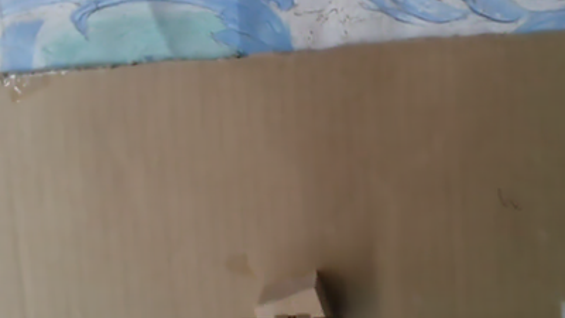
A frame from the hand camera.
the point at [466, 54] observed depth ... 30.6cm
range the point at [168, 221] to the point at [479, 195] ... 15.6cm
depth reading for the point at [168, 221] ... 32.6cm
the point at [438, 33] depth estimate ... 30.9cm
